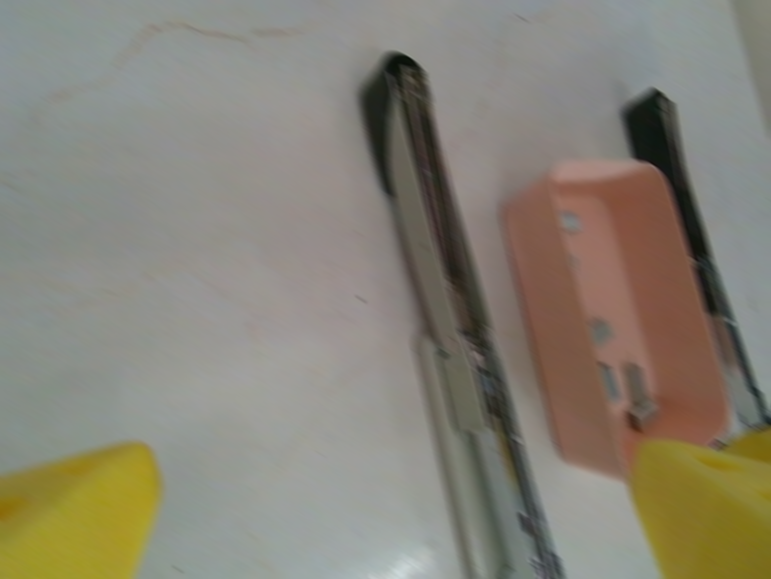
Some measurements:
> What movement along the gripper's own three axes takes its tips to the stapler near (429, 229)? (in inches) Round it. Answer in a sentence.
The move is 1 inch right, 0 inches up and 5 inches forward.
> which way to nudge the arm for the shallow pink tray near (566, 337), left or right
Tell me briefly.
Right for the shallow pink tray near (566, 337).
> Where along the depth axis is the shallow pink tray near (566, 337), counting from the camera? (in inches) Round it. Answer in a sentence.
The depth is 10 inches.
